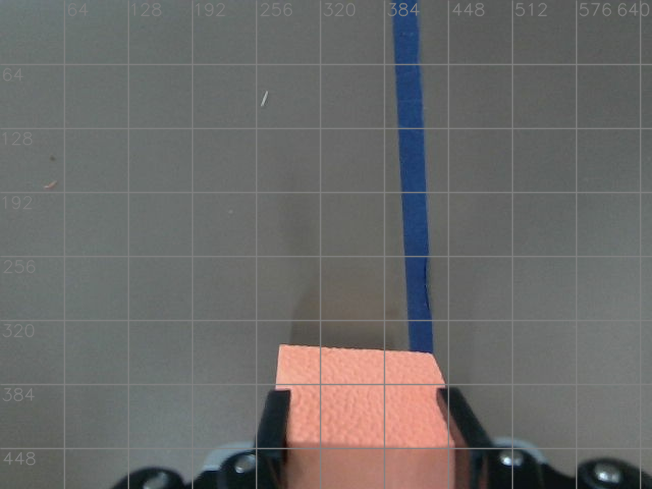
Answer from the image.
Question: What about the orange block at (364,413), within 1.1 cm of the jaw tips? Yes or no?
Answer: no

